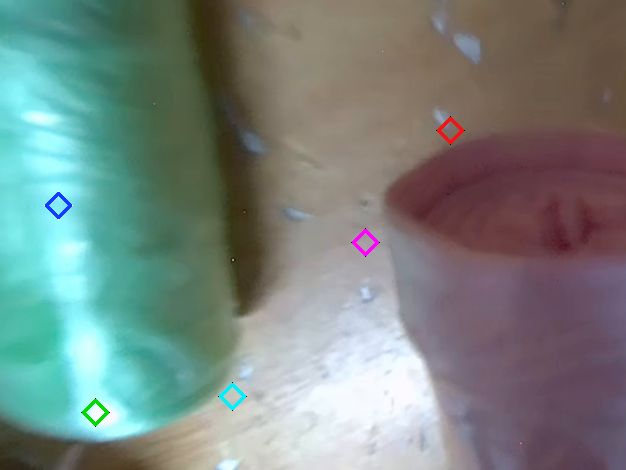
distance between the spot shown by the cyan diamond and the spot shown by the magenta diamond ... 0.04 m
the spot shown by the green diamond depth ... 0.11 m
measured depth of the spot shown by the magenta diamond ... 0.12 m
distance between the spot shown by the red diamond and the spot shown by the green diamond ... 0.07 m
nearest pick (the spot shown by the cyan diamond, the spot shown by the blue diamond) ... The spot shown by the blue diamond
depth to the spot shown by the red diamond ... 0.11 m
